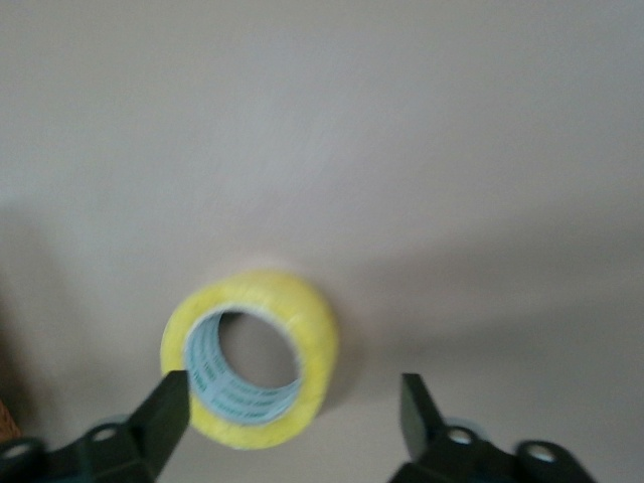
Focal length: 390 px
### For this photo, is the surface at column 47, row 354 or the surface at column 254, row 242 closer to the camera?
the surface at column 254, row 242

### which one is more distant the surface at column 351, row 85 or the surface at column 129, row 189
the surface at column 129, row 189

### Camera-to-surface at column 125, row 133 range in cm?
31.1 centimeters

### Report the depth value at the surface at column 279, row 292. (in cm)
25.5 centimeters

### What's the range from the camera to the surface at column 191, row 195 in cm?
30.4 centimeters

### If you measured straight from the surface at column 279, row 292 to the surface at column 191, row 195 with a ruler, what would you get in cm?
11.3 centimeters

### Measure how far the surface at column 351, row 85 and the surface at column 47, row 354 are from each other. (in cm)
34.8 centimeters

